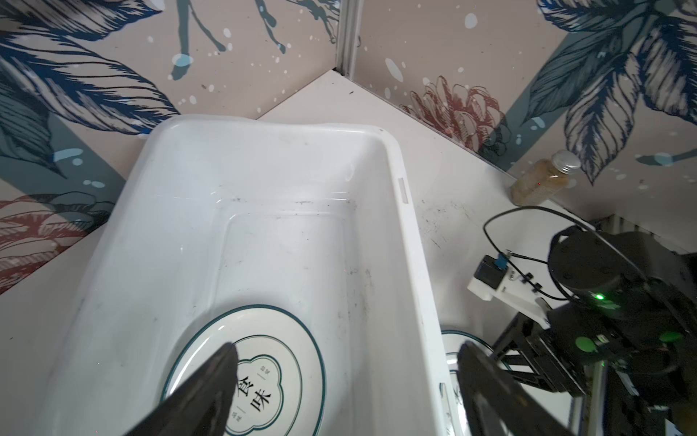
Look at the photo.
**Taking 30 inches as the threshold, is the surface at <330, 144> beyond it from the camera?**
No.

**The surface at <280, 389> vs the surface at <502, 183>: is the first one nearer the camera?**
Yes.

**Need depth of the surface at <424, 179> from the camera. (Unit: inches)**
20.1

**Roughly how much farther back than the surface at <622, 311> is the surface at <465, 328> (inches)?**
6.6

